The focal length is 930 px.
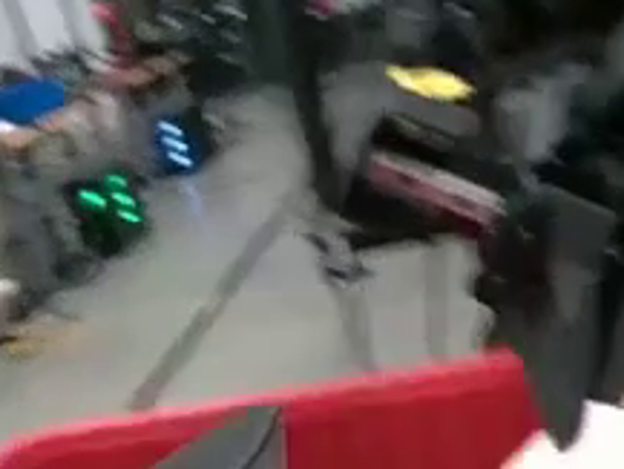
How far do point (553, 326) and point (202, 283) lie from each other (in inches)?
165.54

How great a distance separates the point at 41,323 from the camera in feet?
14.846

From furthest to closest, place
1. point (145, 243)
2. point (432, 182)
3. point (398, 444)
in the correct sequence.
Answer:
point (145, 243), point (398, 444), point (432, 182)

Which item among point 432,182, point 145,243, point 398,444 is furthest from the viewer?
point 145,243

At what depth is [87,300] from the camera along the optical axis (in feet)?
15.365

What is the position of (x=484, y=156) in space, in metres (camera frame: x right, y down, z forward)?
(0.059, -0.026, 0.313)

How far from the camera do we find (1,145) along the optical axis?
4.865m

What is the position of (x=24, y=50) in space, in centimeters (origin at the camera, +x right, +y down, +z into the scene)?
(-168.3, -108.3, 569.7)

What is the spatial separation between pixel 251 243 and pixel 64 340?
1101 mm

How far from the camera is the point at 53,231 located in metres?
5.232

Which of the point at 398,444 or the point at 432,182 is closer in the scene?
the point at 432,182

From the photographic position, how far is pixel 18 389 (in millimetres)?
3803

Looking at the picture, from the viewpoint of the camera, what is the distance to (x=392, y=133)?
1.007 feet

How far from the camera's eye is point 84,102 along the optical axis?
221.10 inches

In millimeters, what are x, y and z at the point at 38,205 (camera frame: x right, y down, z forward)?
(-1456, -151, 5161)

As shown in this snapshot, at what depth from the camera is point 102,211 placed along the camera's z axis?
5385 mm

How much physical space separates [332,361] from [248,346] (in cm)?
43.7

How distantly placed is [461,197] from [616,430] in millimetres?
97

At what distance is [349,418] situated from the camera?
624mm

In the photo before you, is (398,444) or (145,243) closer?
(398,444)

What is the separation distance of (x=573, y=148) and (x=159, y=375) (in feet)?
11.121

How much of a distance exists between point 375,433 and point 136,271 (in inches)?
173.90
